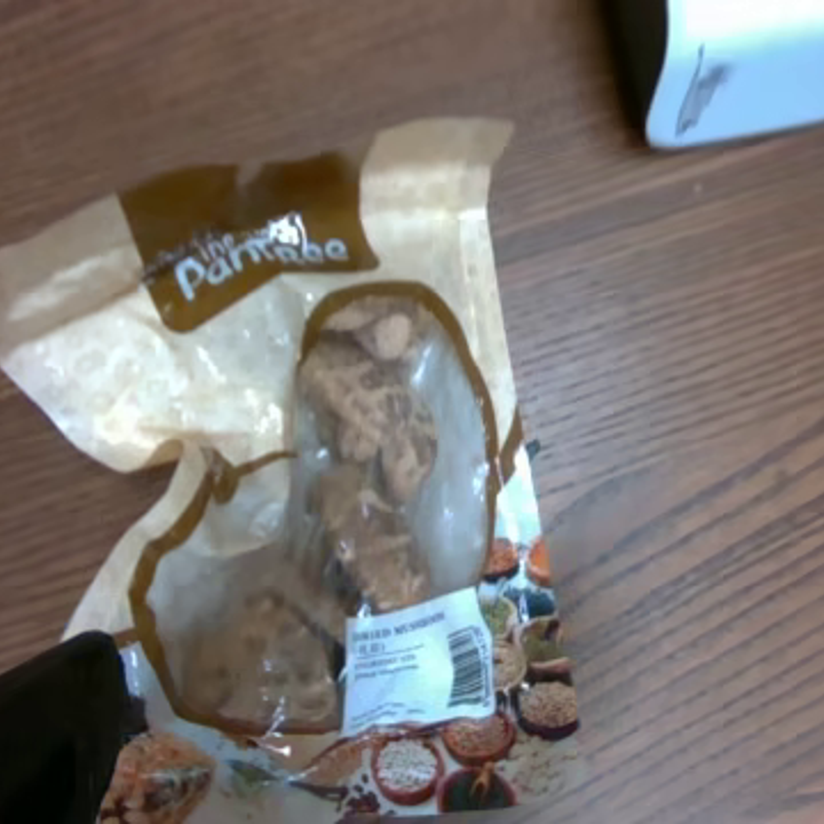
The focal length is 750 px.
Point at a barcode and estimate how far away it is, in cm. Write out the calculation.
Pixel: (465, 651)
Edge pixels: (468, 628), (468, 703)
Size in pixels = 703 − 628 = 75 px
True size ≈ 2.2 cm
Distance = focal length × true size / size in pixels = 750 × 2.2 / 75 = 22.0 cm
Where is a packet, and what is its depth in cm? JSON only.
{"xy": [241, 323], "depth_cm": 21.9}
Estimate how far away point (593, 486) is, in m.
0.255
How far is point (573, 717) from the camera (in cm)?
22.6
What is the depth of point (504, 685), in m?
0.227
